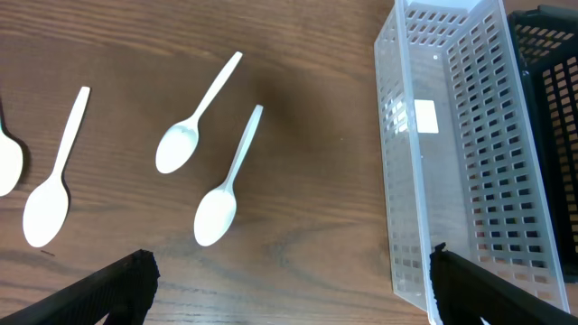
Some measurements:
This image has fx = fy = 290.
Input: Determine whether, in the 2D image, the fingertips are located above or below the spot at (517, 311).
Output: The fingertips appear above the spot at (517, 311) in the 2D image.
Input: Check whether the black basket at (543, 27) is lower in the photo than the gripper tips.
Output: No.
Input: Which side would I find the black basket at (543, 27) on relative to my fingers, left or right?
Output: Hmm, right.
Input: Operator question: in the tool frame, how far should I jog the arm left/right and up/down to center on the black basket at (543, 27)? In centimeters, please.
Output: Shift 30.7cm to the right and 6.5cm up.
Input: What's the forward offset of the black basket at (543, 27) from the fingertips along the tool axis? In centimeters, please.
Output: Roughly 32.2cm.
